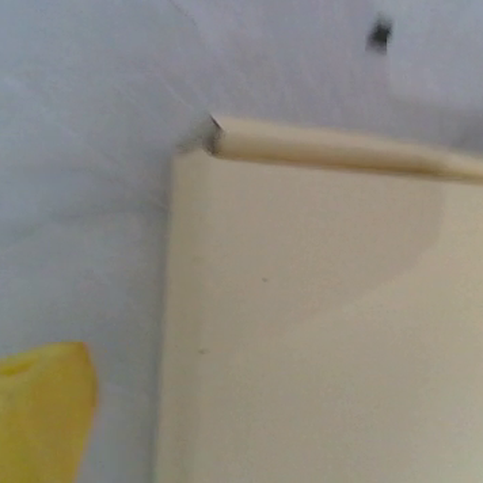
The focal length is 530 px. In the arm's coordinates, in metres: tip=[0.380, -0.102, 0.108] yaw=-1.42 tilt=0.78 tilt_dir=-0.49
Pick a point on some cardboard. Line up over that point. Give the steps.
Cardboard: pixel (368, 291)
Where the gripper would land: (219, 333)
Error right in the picture ~ 0.046 m
Error up in the picture ~ 0.008 m
Picture right, in the arm's axes = (cos(yaw), sin(yaw)) = (cos(-1.42), sin(-1.42)) = (0.150, -0.989)
Picture up, in the arm's axes = (-sin(yaw), cos(yaw)) = (0.989, 0.150)
Move = error right * picture right + error up * picture up = 0.046 * (0.150, -0.989) + 0.008 * (0.989, 0.150) = (0.015, -0.044) m
Goal = tip + move = (0.380, -0.102) + (0.015, -0.044) = (0.395, -0.146) m
Distance to move = sqrt(0.015**2 + (-0.044)**2) = 0.046 m
Lined up before the move (within 0.02 m)? 0.046 >= 0.02, so no
